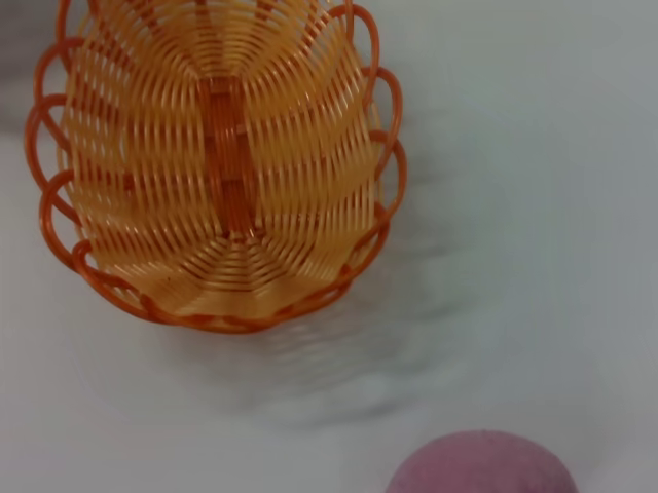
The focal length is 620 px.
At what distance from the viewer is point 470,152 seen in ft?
0.874

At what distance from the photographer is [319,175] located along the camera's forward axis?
240 millimetres

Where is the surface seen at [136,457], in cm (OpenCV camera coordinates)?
(-6.6, 6.9, 20.8)

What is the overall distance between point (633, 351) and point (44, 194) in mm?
211

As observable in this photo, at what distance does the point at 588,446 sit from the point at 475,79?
161mm

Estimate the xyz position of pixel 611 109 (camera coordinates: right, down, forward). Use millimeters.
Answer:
(123, -62, 281)

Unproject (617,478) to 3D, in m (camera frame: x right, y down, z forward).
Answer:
(0.095, 0.078, 0.213)

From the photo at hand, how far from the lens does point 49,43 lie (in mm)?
278

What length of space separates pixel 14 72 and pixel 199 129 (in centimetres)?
9.0

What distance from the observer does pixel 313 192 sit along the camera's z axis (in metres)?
0.239

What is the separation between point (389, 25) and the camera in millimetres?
295

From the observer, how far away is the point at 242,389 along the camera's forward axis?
0.219m

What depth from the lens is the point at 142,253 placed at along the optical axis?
0.712 feet

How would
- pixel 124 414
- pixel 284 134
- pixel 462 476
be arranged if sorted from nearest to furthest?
pixel 462 476 < pixel 124 414 < pixel 284 134

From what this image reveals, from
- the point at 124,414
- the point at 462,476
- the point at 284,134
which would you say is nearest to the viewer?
the point at 462,476

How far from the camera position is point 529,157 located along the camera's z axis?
0.267 meters

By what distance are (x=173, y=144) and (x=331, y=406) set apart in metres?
0.119

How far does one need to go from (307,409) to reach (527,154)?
0.142 meters

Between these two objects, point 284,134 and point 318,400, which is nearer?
point 318,400

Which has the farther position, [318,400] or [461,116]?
[461,116]

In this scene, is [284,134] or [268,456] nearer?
[268,456]

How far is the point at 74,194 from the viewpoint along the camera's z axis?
207 mm
